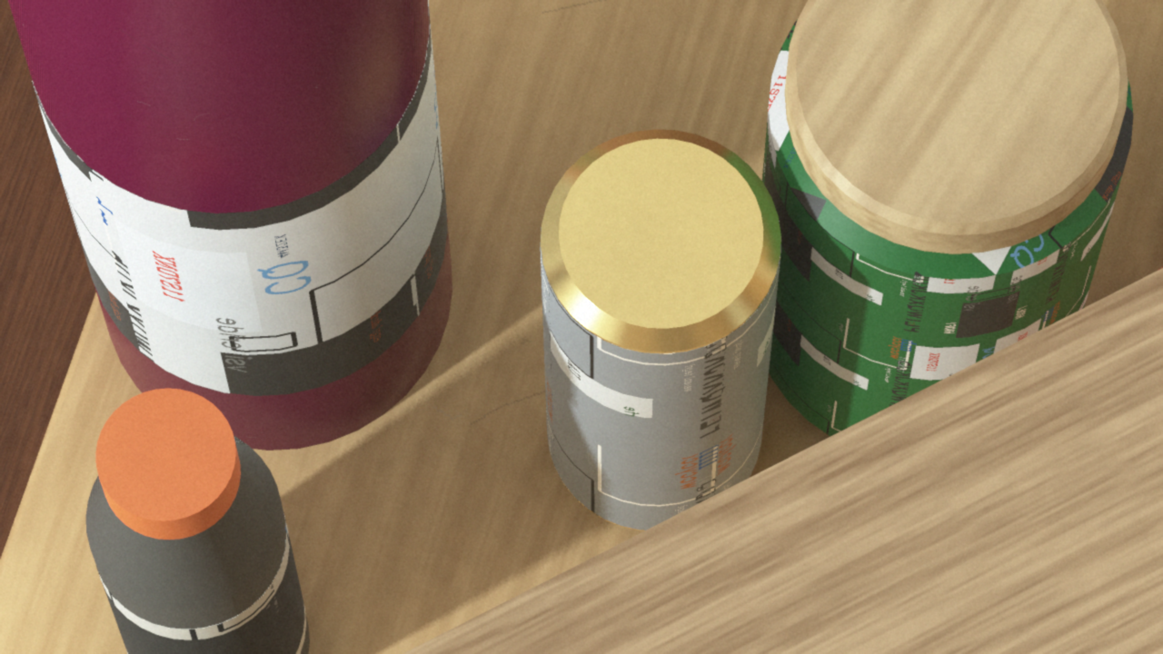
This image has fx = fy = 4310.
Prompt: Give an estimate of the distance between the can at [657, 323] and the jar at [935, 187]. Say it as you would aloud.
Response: sixty-seven millimetres

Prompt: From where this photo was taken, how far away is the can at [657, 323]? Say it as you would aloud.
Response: nine hundred thirty-nine millimetres

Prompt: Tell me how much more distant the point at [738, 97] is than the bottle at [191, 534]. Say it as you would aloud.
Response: one hundred seventy-six millimetres

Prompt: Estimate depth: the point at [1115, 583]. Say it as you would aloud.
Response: seven hundred sixteen millimetres

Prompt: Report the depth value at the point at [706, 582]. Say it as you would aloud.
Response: seven hundred seventeen millimetres

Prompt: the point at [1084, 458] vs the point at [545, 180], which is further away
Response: the point at [545, 180]

